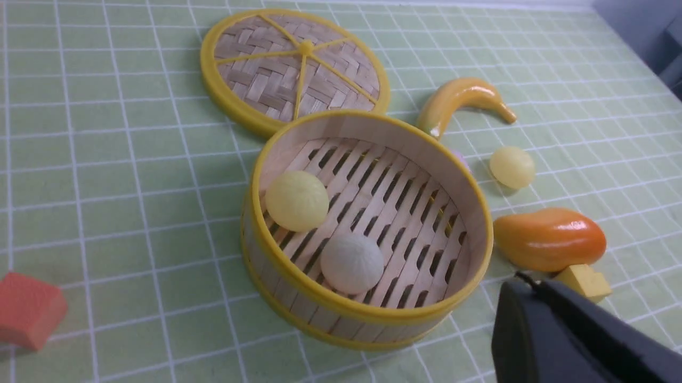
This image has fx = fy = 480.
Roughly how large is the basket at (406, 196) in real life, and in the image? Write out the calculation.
True size: about 20.8 cm
Opposite edges: (246, 197), (486, 267)
Size in the image = sqrt((486 - 246)^2 + (267 - 197)^2) = 250 px
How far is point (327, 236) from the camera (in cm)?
42.2
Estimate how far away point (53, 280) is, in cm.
35.5
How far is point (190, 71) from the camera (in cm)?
53.9
